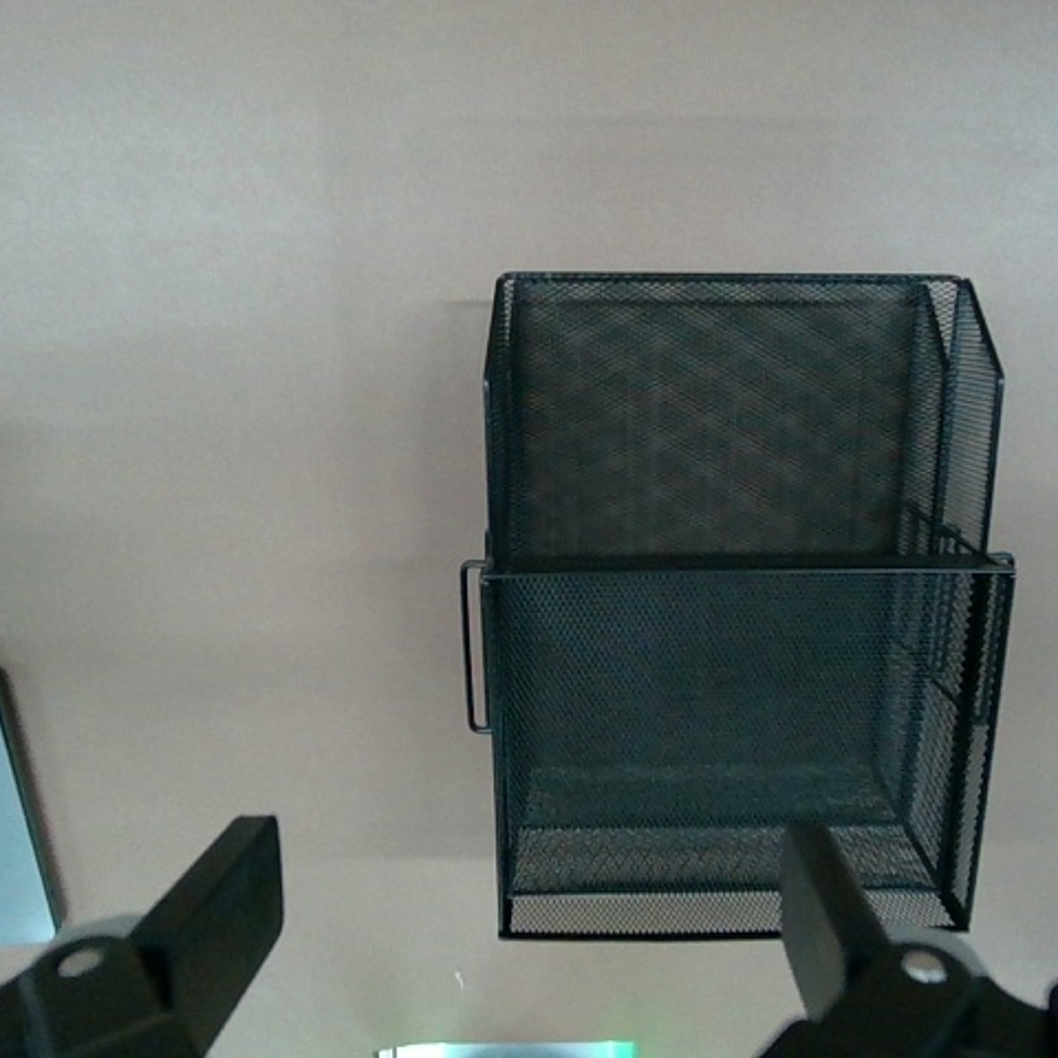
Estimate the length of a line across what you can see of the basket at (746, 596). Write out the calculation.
Physical size ≈ 36.5 cm
Edge pixels: (737, 936), (741, 277)
Size in the image = √((741 − 737)² + (936 − 277)²) = 659 px
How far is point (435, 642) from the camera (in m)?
0.558
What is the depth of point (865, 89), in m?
0.478
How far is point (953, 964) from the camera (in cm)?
10.4
